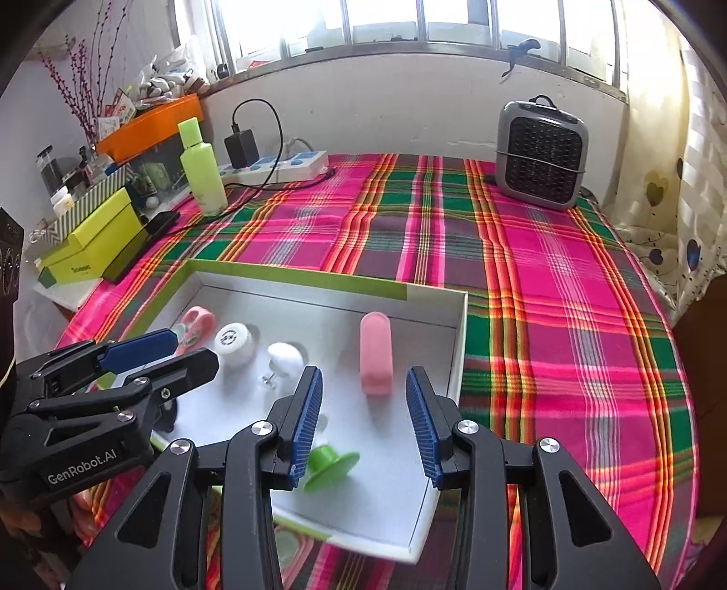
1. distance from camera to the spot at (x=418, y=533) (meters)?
0.102
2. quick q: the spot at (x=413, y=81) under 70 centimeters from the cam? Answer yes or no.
Yes.
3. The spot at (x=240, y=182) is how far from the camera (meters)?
0.415
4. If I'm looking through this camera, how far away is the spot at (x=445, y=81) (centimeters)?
37.4
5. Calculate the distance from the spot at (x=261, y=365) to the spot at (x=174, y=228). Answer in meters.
0.332
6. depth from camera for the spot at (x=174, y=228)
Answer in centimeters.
36.1
